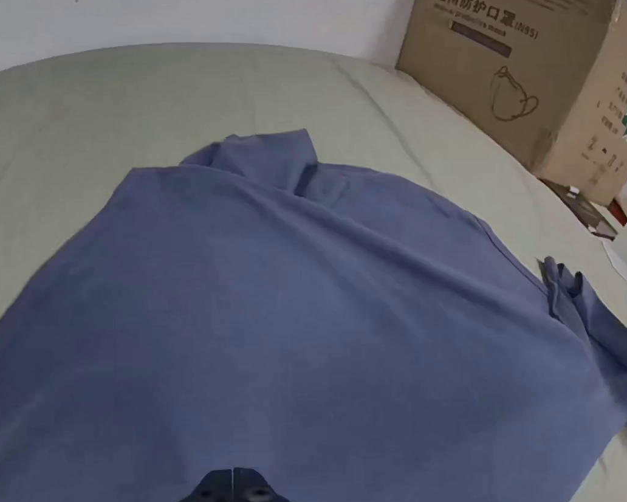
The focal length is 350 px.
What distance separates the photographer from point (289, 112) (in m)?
0.470

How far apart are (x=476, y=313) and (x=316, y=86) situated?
50.0 centimetres

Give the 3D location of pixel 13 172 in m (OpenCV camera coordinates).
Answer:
(-0.298, -0.103, 0.264)

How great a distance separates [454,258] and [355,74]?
62.8cm

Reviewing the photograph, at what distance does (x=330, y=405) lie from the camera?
177 millimetres

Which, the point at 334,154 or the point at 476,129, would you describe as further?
the point at 476,129

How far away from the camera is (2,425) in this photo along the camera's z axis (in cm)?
11.1

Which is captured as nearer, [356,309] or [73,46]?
[356,309]

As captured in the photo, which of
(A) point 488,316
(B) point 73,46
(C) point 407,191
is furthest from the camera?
(B) point 73,46

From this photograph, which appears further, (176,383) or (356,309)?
(356,309)

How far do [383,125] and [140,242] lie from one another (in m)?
0.429

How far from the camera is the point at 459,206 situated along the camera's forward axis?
15.76 inches

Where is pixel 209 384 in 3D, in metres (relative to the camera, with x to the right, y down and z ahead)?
(-0.053, 0.069, 0.164)

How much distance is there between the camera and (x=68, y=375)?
14.4 centimetres

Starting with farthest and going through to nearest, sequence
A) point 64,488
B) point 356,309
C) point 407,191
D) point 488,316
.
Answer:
point 407,191 > point 488,316 > point 356,309 > point 64,488

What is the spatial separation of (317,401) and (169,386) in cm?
8.1

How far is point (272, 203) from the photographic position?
280 mm

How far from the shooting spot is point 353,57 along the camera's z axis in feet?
3.219

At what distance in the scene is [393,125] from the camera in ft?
1.786

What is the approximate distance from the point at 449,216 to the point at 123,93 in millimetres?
465

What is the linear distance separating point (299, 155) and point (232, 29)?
689mm

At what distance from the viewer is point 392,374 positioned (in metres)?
0.201

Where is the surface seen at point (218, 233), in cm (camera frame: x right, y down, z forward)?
(-6.8, -1.4, 24.5)
